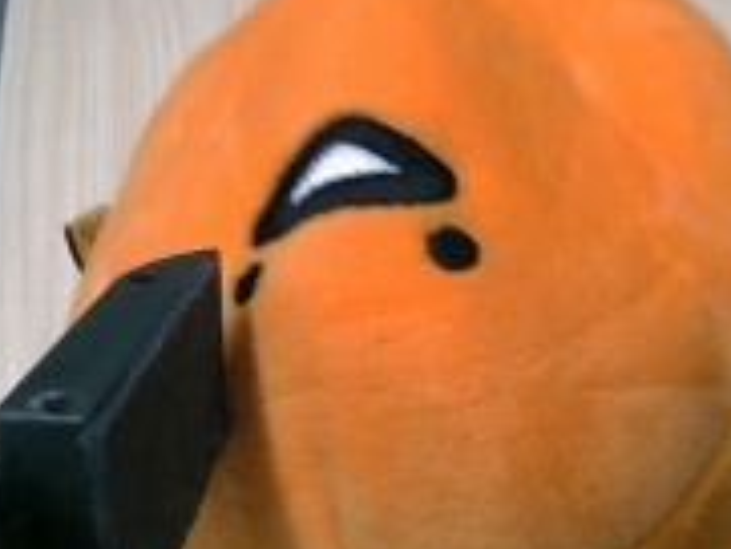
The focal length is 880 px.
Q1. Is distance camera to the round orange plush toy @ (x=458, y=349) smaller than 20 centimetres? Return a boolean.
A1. true

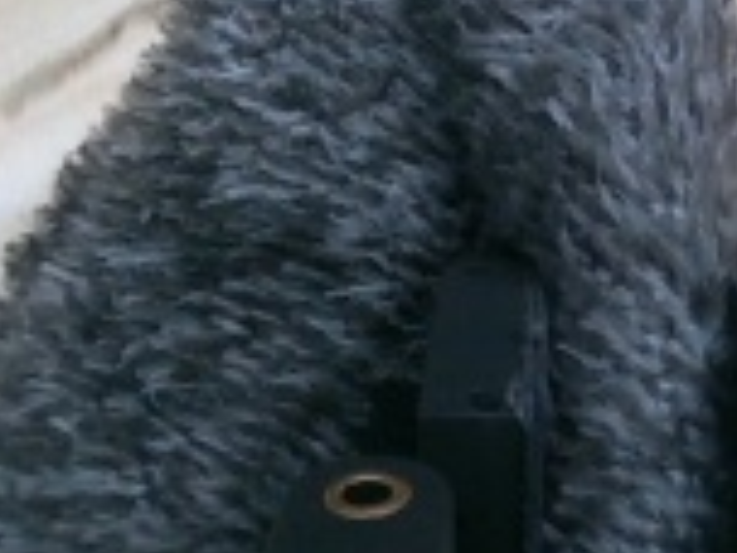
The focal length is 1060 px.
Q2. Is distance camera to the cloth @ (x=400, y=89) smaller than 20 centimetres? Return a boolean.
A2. true

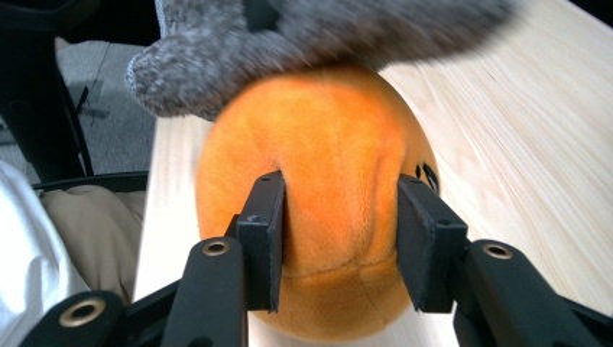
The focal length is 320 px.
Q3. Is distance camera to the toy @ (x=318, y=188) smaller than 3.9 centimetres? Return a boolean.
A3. false

